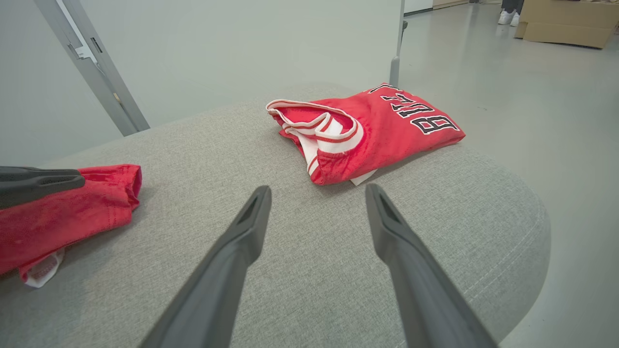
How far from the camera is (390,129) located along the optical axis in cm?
26.8

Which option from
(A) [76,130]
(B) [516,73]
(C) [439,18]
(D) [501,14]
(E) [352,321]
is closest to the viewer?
(E) [352,321]

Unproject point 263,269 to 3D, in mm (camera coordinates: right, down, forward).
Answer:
(-36, 78, 193)

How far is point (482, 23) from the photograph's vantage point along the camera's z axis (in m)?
2.424

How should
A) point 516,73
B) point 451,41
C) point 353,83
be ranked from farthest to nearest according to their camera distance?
point 451,41 > point 516,73 > point 353,83

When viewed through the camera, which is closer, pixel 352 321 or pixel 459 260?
pixel 352 321

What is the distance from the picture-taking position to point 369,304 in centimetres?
17.4

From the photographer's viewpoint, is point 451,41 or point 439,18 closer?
point 451,41

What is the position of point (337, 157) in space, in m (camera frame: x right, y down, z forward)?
(0.028, -0.016, 0.223)

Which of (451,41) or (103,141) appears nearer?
(103,141)

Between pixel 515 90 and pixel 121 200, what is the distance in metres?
1.732

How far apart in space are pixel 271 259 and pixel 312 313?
52mm

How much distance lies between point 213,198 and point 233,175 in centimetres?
3.8

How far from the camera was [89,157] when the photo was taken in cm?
35.4

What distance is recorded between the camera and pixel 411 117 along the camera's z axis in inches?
11.43

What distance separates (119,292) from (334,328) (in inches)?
6.72

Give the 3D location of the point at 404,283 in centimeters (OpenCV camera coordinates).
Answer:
(2.8, 3.1, 6.7)

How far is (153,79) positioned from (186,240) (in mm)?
615

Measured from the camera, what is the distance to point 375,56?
0.967 m

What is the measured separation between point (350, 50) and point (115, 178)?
892 mm

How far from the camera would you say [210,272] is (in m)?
0.066

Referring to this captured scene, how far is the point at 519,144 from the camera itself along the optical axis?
2.977ft

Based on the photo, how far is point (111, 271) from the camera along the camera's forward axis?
0.195 metres
